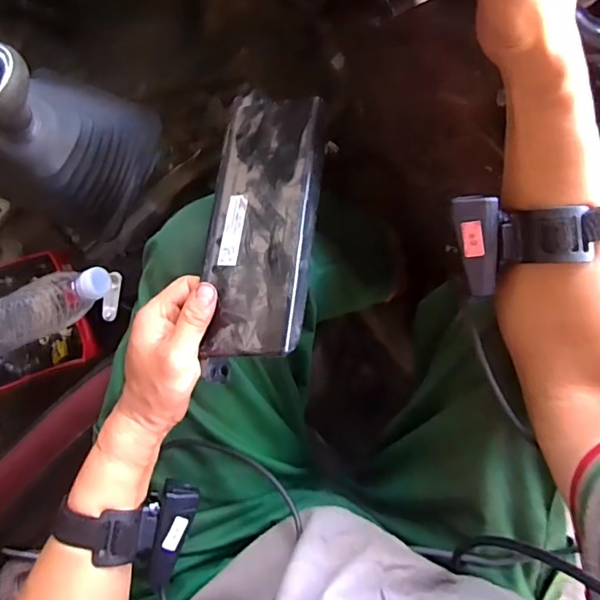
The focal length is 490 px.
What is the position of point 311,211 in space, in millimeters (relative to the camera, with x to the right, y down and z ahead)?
(7, -69, 367)

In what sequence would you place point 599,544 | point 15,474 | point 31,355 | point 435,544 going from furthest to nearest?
point 31,355 → point 15,474 → point 435,544 → point 599,544

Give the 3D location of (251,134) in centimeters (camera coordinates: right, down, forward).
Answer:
(-4.3, -14.5, 40.7)

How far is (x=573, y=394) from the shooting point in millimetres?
343

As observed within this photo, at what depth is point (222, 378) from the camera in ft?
1.32

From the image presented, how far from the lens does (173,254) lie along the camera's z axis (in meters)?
0.44

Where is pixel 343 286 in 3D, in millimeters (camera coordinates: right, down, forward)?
(49, -21, 610)

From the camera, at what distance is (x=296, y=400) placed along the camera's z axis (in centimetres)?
56.5

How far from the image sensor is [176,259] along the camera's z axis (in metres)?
0.43

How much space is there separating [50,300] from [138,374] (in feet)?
0.73

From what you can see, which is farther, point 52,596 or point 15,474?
point 15,474

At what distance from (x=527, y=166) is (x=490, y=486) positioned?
26.2 cm

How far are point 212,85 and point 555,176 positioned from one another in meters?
0.52

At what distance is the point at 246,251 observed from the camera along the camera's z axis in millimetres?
386

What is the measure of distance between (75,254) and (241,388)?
0.993 feet

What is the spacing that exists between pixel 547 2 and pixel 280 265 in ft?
0.75

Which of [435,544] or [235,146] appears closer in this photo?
[235,146]

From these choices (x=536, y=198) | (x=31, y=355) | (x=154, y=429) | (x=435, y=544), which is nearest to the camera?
(x=536, y=198)

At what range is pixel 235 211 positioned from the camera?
0.40 meters

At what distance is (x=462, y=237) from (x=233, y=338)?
178mm

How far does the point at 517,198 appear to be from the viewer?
0.34m

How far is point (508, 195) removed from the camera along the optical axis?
35.4cm

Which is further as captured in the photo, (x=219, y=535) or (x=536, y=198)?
(x=219, y=535)
